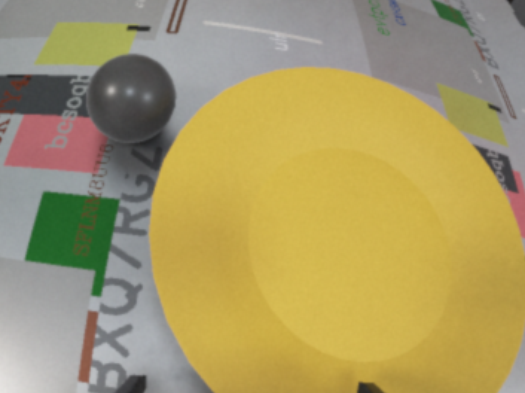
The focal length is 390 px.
| the spot at pixel (350, 366) offset left or right of the fingertips | right by 0.042 m |
| the ball @ (131, 98) offset left or right of the fingertips | left by 0.050 m |
| the plate @ (336, 261) offset left or right of the fingertips | right by 0.040 m |
